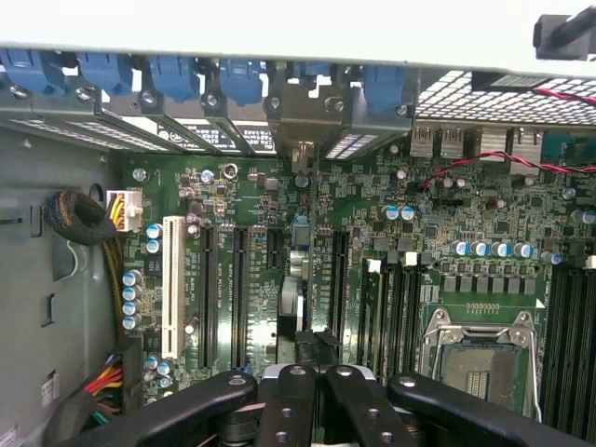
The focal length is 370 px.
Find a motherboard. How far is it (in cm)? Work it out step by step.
Pixel: (426, 275)
Edge pixels: (127, 269), (550, 286)
Size in the image = sqrt((550 - 127)^2 + (286 - 269)^2) = 423 px
True size ≈ 27.1 cm
Depth = focal length * true size / size in the image = 370 * 27.1 / 423 = 23.7 cm
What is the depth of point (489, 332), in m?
0.236
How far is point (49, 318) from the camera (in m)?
0.173
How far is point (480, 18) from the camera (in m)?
0.077
